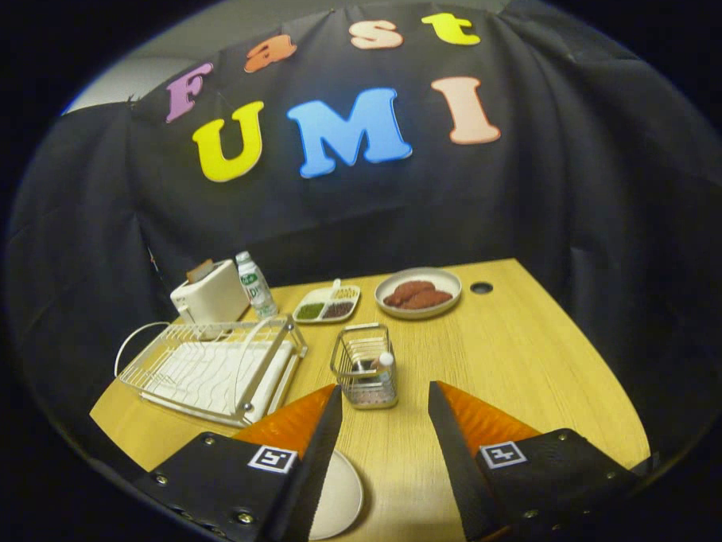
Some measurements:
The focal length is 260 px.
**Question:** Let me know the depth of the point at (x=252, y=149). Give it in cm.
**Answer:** approximately 69.2 centimetres

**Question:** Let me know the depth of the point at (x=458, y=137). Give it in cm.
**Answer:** approximately 60.7 centimetres

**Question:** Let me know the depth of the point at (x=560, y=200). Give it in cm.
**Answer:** approximately 57.7 centimetres

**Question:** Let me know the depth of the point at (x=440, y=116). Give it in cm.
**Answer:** approximately 59.0 centimetres

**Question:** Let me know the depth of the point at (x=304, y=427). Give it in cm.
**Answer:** approximately 9.2 centimetres

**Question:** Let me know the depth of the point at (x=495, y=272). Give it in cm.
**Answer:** approximately 63.7 centimetres

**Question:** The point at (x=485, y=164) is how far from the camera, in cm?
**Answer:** approximately 62.6 centimetres

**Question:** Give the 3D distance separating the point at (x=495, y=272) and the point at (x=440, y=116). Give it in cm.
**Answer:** approximately 53.4 centimetres

